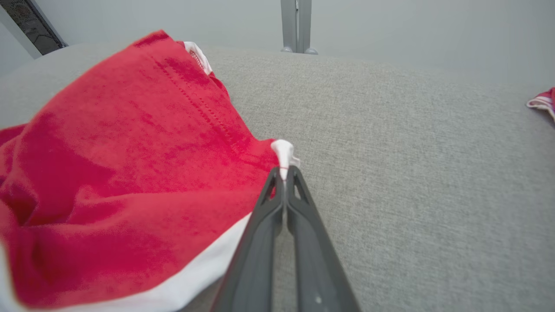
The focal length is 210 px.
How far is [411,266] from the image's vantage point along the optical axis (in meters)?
0.115

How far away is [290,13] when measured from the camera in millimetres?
542

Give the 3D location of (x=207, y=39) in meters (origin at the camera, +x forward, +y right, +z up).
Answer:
(0.661, -0.221, 0.361)

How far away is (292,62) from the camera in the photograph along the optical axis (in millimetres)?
274

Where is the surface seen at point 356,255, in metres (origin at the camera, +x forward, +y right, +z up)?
(0.120, 0.044, -0.057)

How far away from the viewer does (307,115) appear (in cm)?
19.6

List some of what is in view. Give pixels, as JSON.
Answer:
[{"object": "red cloth", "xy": [108, 173]}]

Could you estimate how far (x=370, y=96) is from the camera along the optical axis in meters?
0.214

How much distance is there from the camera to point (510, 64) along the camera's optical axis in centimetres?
46.3

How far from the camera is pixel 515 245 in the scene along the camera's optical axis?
0.117 metres

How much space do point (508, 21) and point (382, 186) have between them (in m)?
0.567

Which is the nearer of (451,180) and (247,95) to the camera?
(451,180)

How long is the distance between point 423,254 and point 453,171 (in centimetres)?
7.1

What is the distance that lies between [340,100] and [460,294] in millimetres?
167

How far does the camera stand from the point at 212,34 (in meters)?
0.647

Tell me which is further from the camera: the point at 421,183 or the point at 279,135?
the point at 279,135

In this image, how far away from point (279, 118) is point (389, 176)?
0.100 metres

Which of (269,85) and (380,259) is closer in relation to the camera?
(380,259)
